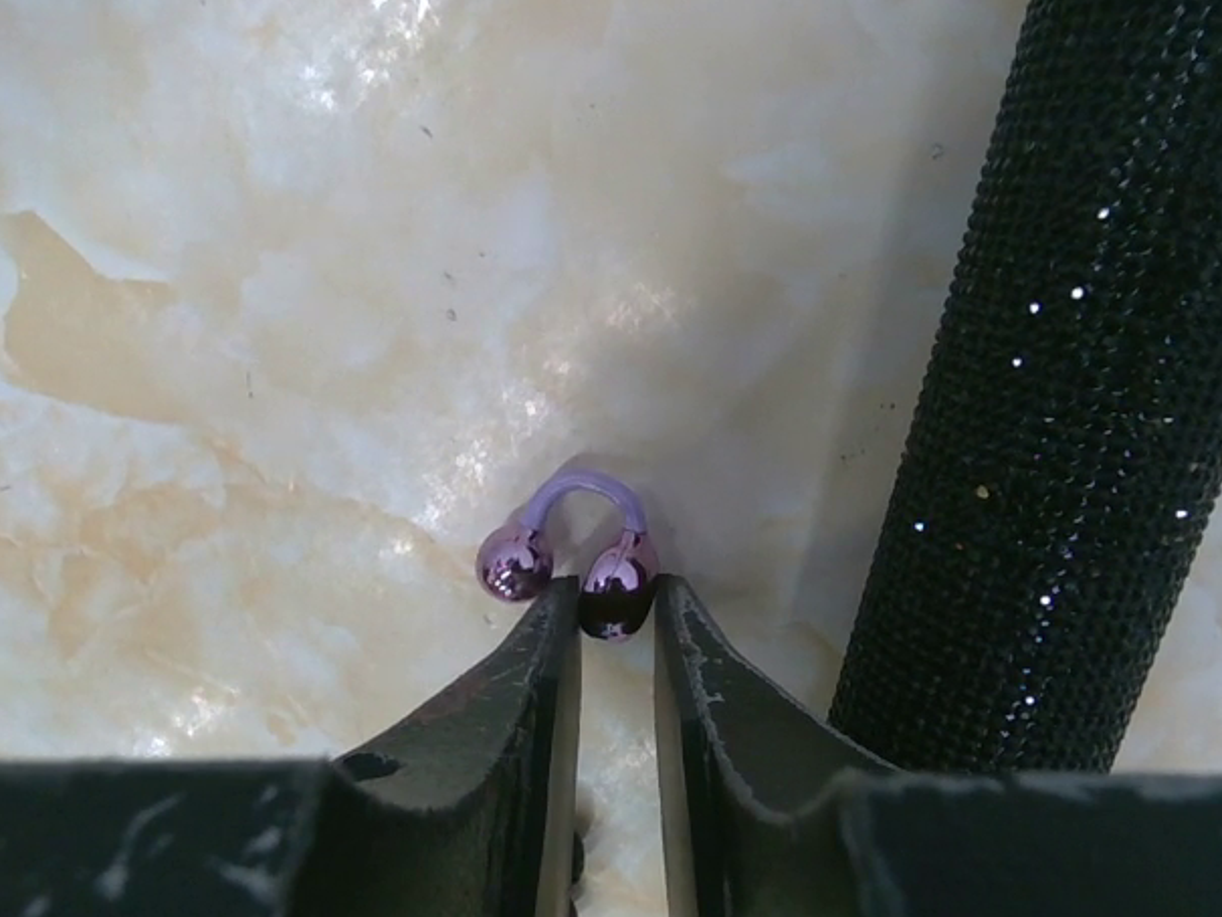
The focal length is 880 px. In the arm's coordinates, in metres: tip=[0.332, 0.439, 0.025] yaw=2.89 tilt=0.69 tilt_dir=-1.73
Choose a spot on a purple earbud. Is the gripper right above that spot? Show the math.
Purple earbud: at (514, 560)
Spot straight below the gripper: (619, 591)
Gap right in the image ~ -0.017 m
Gap up in the image ~ 0.006 m
Image right, in the arm's axes = (cos(yaw), sin(yaw)) = (cos(2.89), sin(2.89)) = (-0.969, 0.249)
Image up, in the arm's axes = (-sin(yaw), cos(yaw)) = (-0.249, -0.969)
Move = gap right * image right + gap up * image up = -0.017 * (-0.969, 0.249) + 0.006 * (-0.249, -0.969) = (0.015, -0.010) m
Goal = tip + move = (0.332, 0.439) + (0.015, -0.010) = (0.347, 0.429) m
Length of the move = sqrt(0.015**2 + (-0.010)**2) = 0.018 m
Lined up (within 0.02 m)? 0.018 < 0.02, so yes
